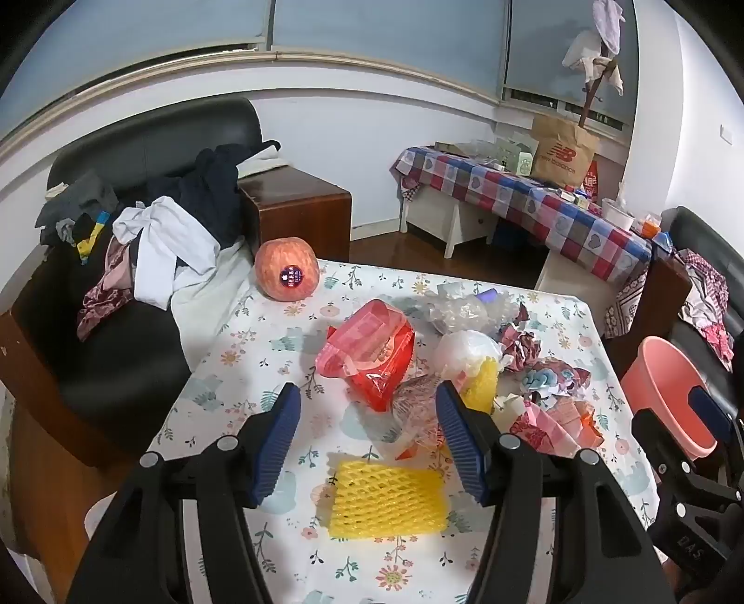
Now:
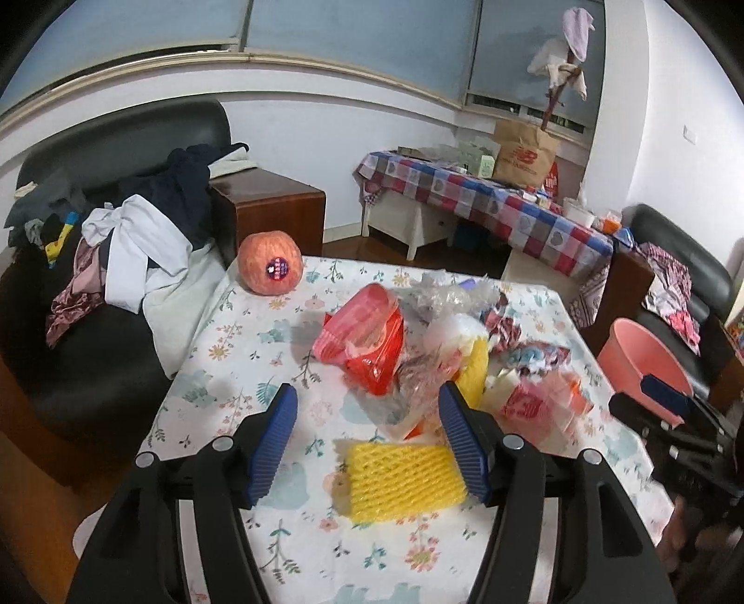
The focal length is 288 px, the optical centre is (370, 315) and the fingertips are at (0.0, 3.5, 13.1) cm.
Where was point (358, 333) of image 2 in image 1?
[362, 348]
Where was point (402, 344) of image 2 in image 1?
[412, 358]
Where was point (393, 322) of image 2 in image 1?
[402, 335]
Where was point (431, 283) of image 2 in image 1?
[445, 296]
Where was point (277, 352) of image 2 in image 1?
[286, 360]
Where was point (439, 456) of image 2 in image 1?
[427, 481]
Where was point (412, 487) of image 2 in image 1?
[394, 509]
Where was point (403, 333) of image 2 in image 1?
[414, 346]
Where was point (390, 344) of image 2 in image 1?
[397, 359]
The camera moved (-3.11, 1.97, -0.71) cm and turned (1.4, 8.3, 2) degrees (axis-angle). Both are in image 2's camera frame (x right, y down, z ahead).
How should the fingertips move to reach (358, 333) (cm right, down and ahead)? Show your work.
Match in image 1: (362, 348)
Lens distortion: small
Without the rotation = (362, 348) rotated by (-1.4, -8.3, -2) degrees = (321, 357)
Shift in x = 321 - 358 = -37 px
Pixels from centre = 321 - 370 = -49 px
Depth = (focal length × move right - pixels from centre × move ahead) / shift = (288 × (-3.11) - (-49) × (-0.71)) / (-37) = (-895.68 - 34.79) / (-37) = -930.47 / (-37) = 25.1 cm
Right of the camera = (x - centre x) × depth / focal length = (358 - 370) × 25.1 / 288 = -1.0 cm
Down from the camera = (y - centre y) × depth / focal length = (333 - 315) × 25.1 / 288 = 1.6 cm
From the fingertips = (right, down, depth) - fingertips = (-1.0, 1.6, 25.1) - (0.0, 3.5, 13.1) = (-1.0, -1.9, 12.0) cm
Is that point where the fingertips would close? no
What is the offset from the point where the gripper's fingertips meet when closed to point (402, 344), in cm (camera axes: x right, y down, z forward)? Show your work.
Match in image 1: (412, 358)
Lens distortion: small
Without the rotation = (412, 358) rotated by (-1.4, -8.3, -2) degrees = (372, 364)
Shift in x = 372 - 402 = -30 px
Pixels from centre = 372 - 370 = 2 px
Depth = (focal length × move right - pixels from centre × move ahead) / shift = (288 × (-3.11) - 2 × (-0.71)) / (-30) = (-895.68 - (-1.42)) / (-30) = -894.26 / (-30) = 29.8 cm
Right of the camera = (x - centre x) × depth / focal length = (402 - 370) × 29.8 / 288 = 3.3 cm
Down from the camera = (y - centre y) × depth / focal length = (344 - 315) × 29.8 / 288 = 3.0 cm
From the fingertips = (right, down, depth) - fingertips = (3.3, 3.0, 29.8) - (0.0, 3.5, 13.1) = (3.3, -0.5, 16.7) cm
Is that point where the fingertips would close? no
